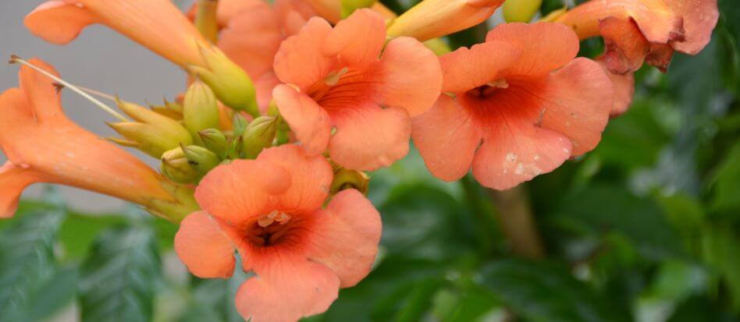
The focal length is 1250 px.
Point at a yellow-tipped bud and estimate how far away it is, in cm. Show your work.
Position in the image: (150, 130)
Opposite edges: (108, 123), (190, 143)
Size in the image = √((190 − 108)² + (143 − 123)²) = 84 px
Actual size ≈ 2.4 cm
Depth = focal length × actual size ÷ size in the image = 1250 × 2.4 ÷ 84 = 35.7 cm
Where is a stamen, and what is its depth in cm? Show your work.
Position in the image: (69, 86)
Opposite edges: (10, 56), (129, 120)
Size in the image = √((129 − 10)² + (120 − 56)²) = 135 px
Actual size ≈ 3.8 cm
Depth = focal length × actual size ÷ size in the image = 1250 × 3.8 ÷ 135 = 35.2 cm
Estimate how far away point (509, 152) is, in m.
0.330
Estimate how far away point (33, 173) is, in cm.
35.6
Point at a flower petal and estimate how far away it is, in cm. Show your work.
Position in the image: (578, 103)
Opposite edges: (577, 58), (578, 154)
Size in the image = √((578 − 577)² + (154 − 58)²) = 96 px
Actual size ≈ 2.5 cm
Depth = focal length × actual size ÷ size in the image = 1250 × 2.5 ÷ 96 = 32.6 cm
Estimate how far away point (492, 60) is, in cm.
32.4
